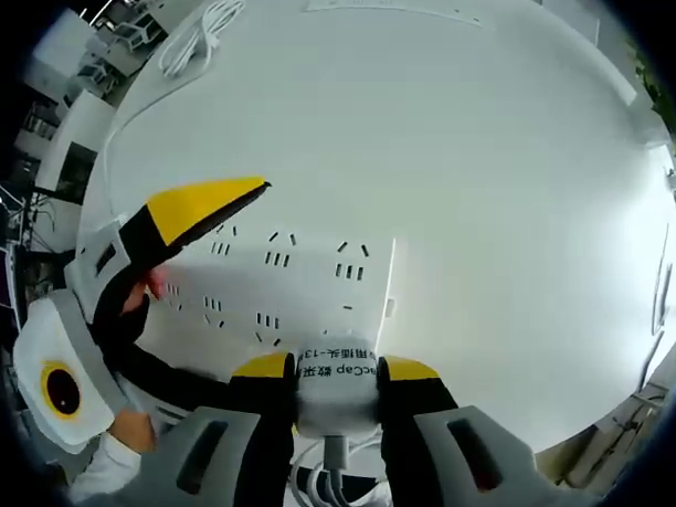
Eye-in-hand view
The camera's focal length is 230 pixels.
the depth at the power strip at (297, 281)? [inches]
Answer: 5.4in.
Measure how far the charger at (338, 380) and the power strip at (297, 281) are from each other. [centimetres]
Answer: 6.7cm.
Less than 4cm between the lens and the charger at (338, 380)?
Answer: No.
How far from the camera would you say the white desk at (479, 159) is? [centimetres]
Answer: 15.8cm.
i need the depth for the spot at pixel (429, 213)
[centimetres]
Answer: 16.1cm.
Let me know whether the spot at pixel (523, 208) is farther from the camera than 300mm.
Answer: No.
